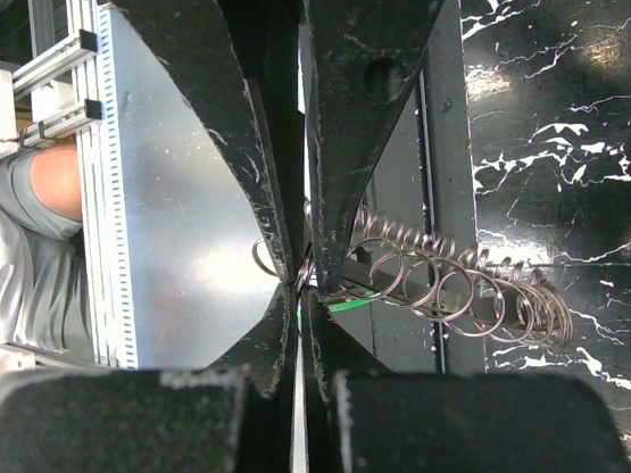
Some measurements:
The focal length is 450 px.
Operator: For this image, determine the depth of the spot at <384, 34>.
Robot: The spot at <384, 34> sits about 2.6in away.
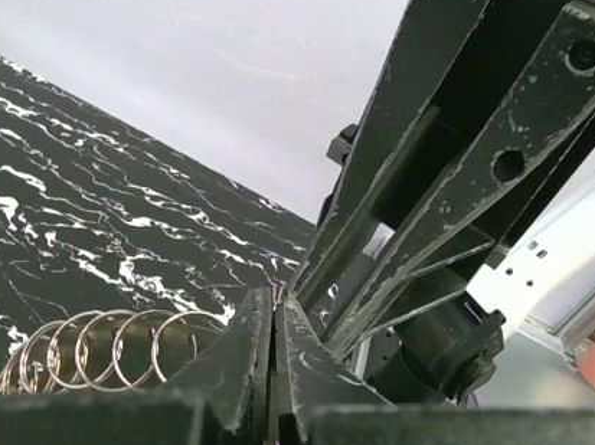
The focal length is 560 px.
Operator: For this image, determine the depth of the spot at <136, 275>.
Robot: The spot at <136, 275> sits about 21.4in away.
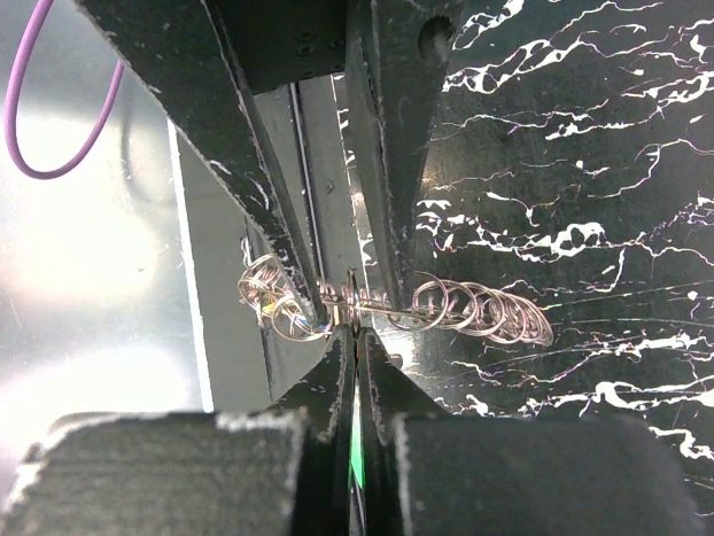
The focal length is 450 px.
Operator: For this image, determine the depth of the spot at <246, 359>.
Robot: The spot at <246, 359> sits about 16.2in away.
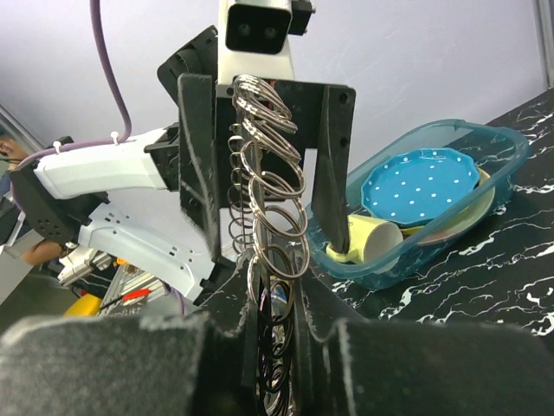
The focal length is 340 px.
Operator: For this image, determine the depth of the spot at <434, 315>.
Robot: The spot at <434, 315> sits about 17.7in away.
